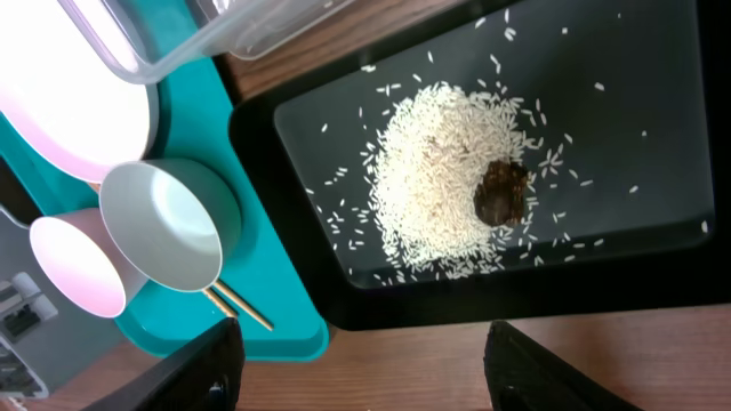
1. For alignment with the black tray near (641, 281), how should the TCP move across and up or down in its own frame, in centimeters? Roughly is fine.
The gripper should go 17 cm right and 6 cm down.
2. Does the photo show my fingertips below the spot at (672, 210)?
Yes.
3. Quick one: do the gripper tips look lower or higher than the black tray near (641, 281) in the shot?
The gripper tips are lower in the shot.
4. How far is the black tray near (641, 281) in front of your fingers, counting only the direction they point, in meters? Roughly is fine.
It's 0.11 m.
